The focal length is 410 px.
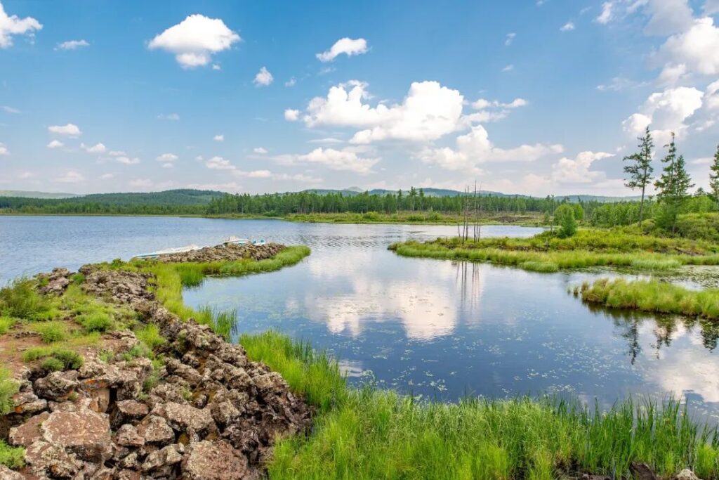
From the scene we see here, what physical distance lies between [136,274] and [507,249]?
138ft

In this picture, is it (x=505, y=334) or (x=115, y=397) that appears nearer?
(x=115, y=397)

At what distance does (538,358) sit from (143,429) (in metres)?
14.1

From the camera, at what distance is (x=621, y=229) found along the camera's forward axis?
68.2m

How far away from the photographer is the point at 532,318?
880 inches

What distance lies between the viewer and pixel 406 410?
10.2 meters

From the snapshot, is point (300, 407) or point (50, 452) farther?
point (300, 407)

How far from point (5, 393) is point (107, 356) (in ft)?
9.39

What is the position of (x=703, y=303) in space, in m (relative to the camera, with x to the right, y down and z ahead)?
(19.06, 3.54, 22.47)

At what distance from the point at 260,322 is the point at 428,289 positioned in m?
14.0

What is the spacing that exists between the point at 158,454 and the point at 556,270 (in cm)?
3953

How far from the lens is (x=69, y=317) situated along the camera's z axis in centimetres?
1273

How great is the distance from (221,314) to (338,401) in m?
10.8

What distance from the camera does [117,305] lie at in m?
15.9

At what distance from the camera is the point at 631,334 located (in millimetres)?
19656

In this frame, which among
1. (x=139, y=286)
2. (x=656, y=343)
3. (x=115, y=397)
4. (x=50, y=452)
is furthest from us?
(x=139, y=286)

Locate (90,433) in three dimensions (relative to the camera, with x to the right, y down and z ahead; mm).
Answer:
(-4646, 3352, 7023)

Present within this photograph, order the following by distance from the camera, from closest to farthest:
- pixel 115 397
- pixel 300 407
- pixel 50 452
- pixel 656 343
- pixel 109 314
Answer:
pixel 50 452 → pixel 115 397 → pixel 300 407 → pixel 109 314 → pixel 656 343

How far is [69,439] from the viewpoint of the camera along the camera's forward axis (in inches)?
264

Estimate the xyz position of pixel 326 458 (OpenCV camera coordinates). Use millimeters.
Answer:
(-669, 4378, 8141)

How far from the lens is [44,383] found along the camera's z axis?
7816 millimetres

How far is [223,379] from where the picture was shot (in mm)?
10516

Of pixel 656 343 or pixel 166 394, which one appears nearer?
pixel 166 394
